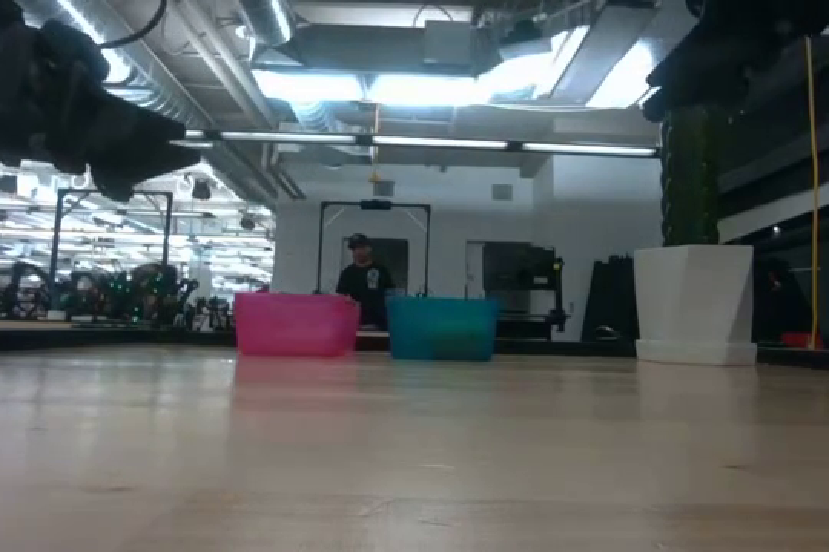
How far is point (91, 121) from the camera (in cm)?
37.0
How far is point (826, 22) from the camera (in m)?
0.411
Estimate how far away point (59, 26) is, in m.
0.392
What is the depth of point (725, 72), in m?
0.456
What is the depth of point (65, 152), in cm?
40.7
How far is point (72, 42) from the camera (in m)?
0.391
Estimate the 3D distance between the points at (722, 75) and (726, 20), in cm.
7.3
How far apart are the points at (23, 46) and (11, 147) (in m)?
0.099
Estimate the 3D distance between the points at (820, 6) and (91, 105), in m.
0.565
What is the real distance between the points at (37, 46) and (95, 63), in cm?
11.2
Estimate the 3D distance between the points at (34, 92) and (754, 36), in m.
0.514
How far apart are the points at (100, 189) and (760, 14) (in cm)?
55.6
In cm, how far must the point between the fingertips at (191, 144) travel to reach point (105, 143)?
6.4
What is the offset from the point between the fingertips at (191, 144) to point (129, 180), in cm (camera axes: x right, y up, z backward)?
-6.0, -2.6, -1.7
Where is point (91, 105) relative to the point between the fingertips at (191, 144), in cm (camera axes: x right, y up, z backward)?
-5.4, 1.8, 4.4
